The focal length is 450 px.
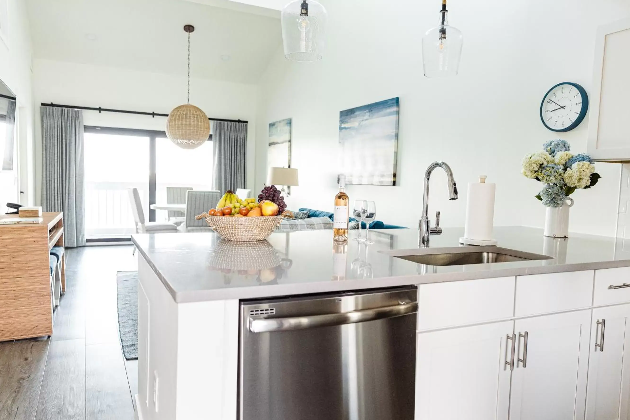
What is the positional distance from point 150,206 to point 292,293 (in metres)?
6.76

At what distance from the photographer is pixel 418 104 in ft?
13.5

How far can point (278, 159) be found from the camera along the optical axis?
7288mm

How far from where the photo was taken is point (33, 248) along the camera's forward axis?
312cm

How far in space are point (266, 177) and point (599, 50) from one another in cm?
609

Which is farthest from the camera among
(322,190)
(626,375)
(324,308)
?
(322,190)

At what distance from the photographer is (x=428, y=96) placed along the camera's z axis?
4001mm

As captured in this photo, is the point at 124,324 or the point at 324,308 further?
the point at 124,324

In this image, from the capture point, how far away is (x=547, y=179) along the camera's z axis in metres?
2.33

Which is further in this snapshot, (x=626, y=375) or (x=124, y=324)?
(x=124, y=324)

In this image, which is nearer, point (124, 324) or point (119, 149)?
point (124, 324)

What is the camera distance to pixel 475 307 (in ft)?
4.96

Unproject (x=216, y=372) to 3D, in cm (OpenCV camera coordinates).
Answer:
(-25, 41, 112)

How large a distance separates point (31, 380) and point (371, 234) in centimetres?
207

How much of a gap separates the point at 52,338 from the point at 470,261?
286 centimetres

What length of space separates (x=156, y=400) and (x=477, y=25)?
3358 millimetres

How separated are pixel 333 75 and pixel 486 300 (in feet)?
15.1

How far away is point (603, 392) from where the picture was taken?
6.13ft

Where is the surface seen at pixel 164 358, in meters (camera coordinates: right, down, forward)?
(-0.44, 0.44, 1.32)

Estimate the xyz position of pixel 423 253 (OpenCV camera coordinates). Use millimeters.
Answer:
(474, 191, 1965)

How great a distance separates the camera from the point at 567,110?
9.06 ft

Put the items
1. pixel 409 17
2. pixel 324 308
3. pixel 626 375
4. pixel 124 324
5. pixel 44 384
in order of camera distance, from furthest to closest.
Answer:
pixel 409 17, pixel 124 324, pixel 44 384, pixel 626 375, pixel 324 308

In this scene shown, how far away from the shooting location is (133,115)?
24.6 ft
